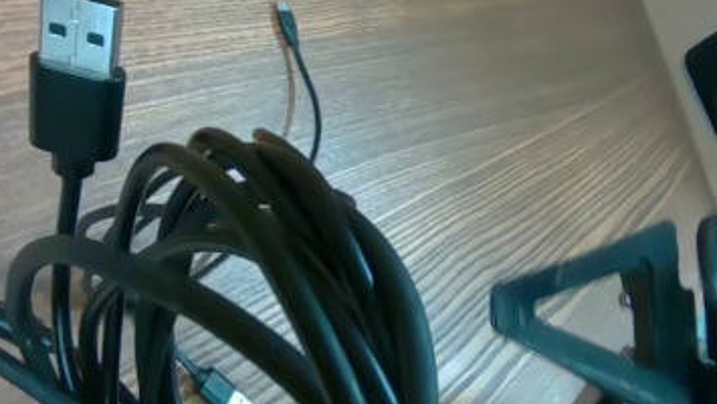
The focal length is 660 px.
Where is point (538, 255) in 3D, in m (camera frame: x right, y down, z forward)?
(0.148, 0.044, 0.528)

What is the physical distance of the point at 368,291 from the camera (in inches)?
3.16

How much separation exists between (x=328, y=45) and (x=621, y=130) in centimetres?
42.1

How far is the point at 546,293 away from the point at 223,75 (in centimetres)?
22.2

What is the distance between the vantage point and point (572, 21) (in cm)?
68.4

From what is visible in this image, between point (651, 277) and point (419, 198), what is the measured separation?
0.236 metres

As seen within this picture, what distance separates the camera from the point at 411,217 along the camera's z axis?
1.416 feet

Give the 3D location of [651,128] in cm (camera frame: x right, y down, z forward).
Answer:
(35.6, -8.9, 76.7)

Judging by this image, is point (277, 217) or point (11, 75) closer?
point (277, 217)

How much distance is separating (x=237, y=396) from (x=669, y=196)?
0.624 meters

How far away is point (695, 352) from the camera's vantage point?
0.214 meters

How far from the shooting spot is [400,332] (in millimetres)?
78

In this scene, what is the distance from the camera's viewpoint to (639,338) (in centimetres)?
21.6

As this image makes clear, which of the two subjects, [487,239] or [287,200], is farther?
[487,239]

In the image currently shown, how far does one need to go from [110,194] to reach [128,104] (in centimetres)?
4.7

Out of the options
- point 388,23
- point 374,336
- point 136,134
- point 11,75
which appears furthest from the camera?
point 388,23

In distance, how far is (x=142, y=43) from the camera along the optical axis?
0.329 m

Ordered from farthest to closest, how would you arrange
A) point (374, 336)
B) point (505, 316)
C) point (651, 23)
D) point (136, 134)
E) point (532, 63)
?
point (651, 23) → point (532, 63) → point (136, 134) → point (505, 316) → point (374, 336)

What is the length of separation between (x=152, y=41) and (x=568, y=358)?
0.248 metres

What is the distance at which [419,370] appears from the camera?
7.6 cm

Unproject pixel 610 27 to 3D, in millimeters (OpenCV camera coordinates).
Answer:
(299, -207, 753)

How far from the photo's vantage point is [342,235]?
8.3 cm
